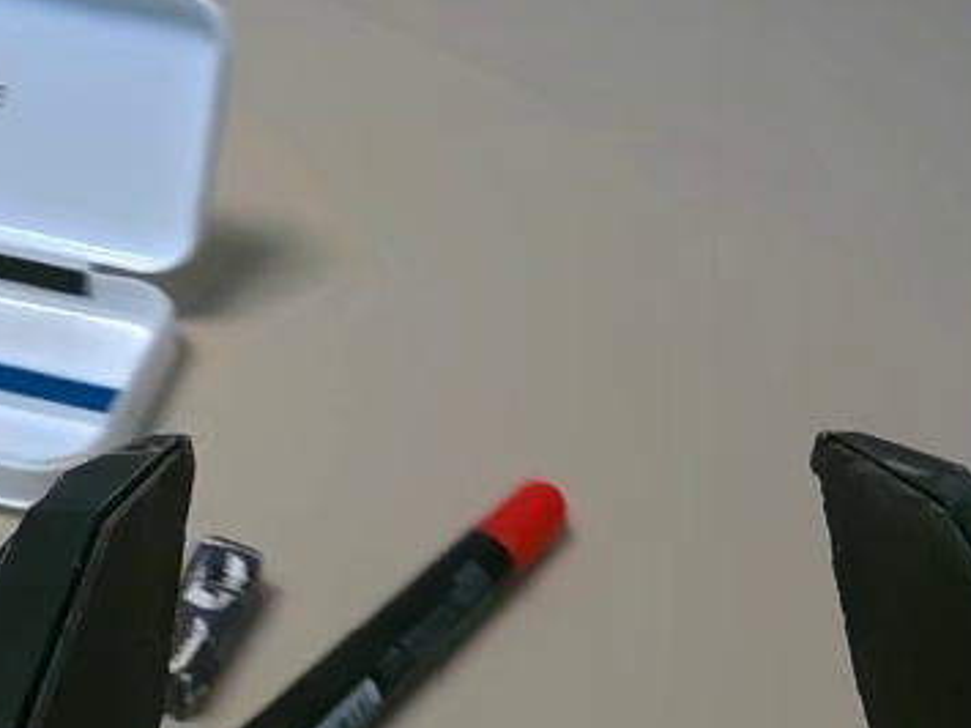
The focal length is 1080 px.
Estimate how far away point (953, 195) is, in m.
0.508
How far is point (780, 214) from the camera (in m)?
0.464
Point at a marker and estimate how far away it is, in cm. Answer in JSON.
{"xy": [318, 723], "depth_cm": 22.9}
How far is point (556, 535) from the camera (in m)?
0.299
